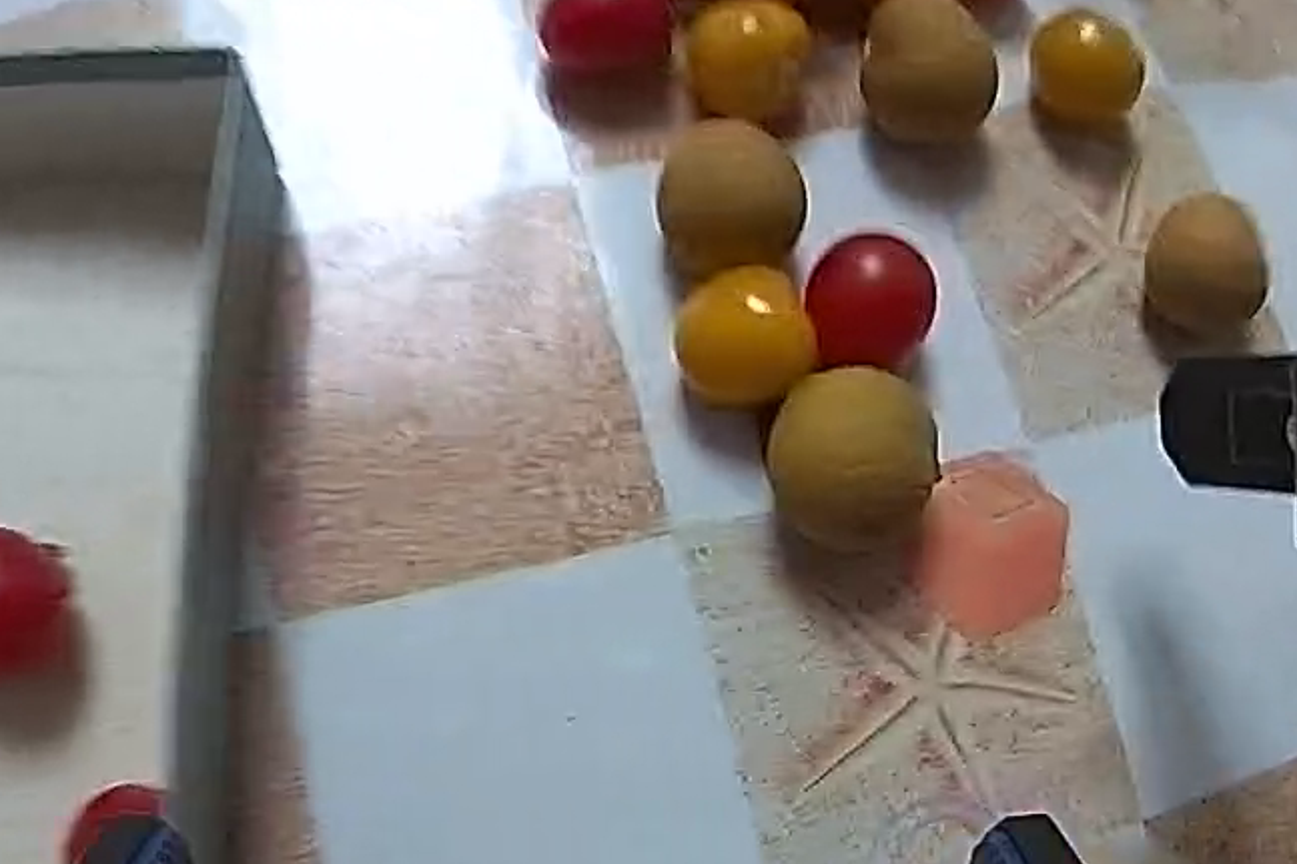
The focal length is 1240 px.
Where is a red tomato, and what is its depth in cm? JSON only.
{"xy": [873, 295], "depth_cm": 18.8}
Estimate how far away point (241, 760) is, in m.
0.18
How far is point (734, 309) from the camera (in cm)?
18.7
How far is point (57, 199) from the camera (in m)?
0.20
